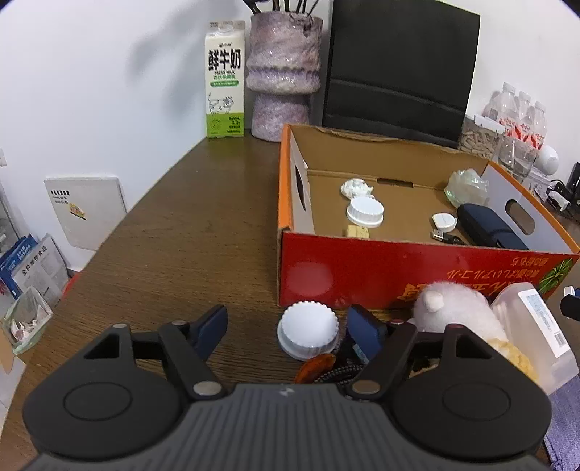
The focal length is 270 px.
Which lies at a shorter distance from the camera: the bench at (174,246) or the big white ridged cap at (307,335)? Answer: The big white ridged cap
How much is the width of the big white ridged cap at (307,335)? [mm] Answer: 41 mm
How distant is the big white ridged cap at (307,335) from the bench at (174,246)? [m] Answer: 0.156 m
